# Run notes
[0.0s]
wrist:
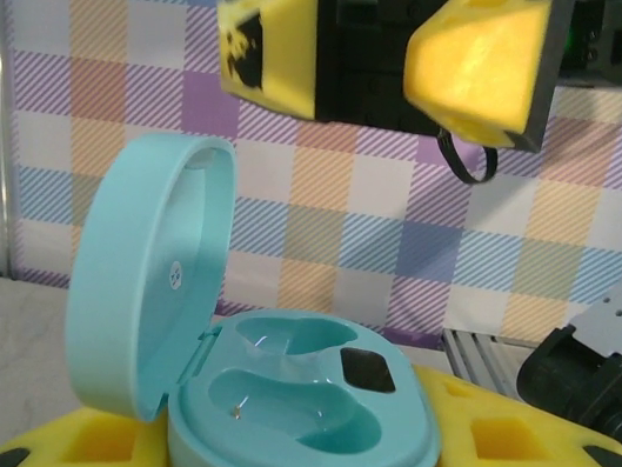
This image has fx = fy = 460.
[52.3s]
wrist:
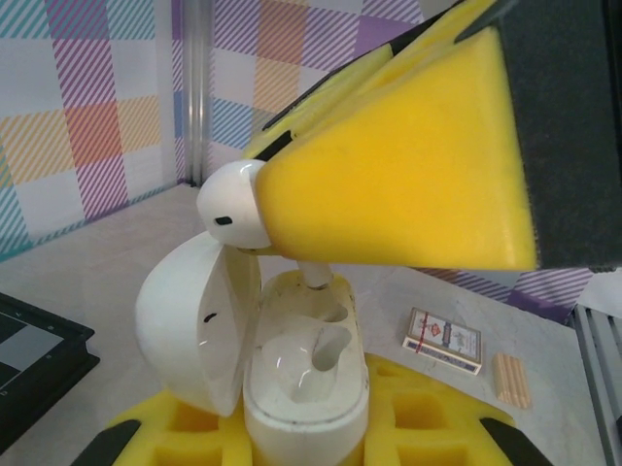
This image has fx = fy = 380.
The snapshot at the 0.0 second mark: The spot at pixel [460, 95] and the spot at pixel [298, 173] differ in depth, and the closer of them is the spot at pixel [460, 95].
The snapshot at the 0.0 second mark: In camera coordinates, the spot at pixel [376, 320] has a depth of 74 cm.
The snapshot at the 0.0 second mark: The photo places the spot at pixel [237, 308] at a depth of 76 cm.
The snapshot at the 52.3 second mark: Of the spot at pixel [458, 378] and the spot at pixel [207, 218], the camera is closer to the spot at pixel [207, 218].
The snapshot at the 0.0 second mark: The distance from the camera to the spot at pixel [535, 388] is 39 cm.
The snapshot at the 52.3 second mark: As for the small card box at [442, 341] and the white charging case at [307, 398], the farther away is the small card box.
